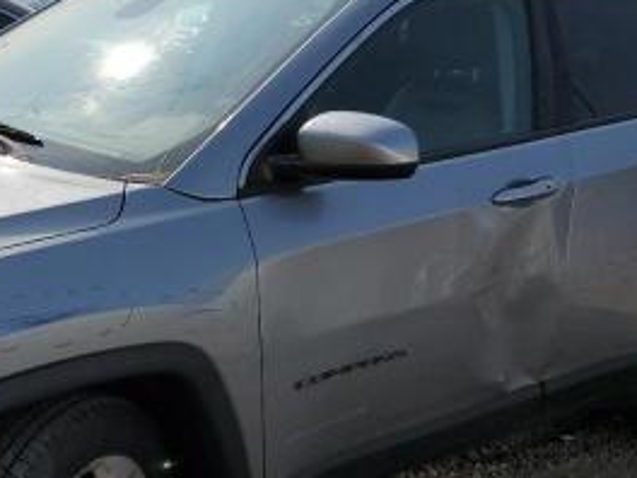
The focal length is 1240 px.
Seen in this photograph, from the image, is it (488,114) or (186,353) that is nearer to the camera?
(186,353)

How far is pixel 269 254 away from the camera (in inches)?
113

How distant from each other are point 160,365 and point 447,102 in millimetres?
1240

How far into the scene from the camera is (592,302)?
3.82 meters

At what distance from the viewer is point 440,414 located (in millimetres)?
3430

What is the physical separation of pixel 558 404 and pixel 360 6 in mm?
1374

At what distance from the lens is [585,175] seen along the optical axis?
3715 mm

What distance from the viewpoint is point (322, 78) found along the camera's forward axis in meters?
3.10

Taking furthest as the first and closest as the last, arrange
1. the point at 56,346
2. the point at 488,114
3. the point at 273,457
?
the point at 488,114 > the point at 273,457 > the point at 56,346

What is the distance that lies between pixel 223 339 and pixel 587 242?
1396 millimetres

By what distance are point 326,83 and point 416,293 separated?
1.92ft

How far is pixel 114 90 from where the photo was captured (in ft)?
10.7

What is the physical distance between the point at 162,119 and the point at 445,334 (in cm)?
95

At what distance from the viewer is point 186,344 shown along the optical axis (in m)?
2.71

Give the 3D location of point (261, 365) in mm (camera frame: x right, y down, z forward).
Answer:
(-133, 295, 2881)

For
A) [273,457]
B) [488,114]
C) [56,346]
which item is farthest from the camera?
[488,114]

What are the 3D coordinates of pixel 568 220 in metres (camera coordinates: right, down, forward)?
(0.71, -0.05, 3.66)

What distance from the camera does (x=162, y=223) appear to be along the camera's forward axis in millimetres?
2734

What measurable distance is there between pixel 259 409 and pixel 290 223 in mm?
444

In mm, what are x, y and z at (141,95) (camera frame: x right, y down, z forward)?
(-464, -377, 3216)

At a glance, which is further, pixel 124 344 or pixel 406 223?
pixel 406 223

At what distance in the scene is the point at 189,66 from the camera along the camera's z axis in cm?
325

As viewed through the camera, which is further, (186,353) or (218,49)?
(218,49)
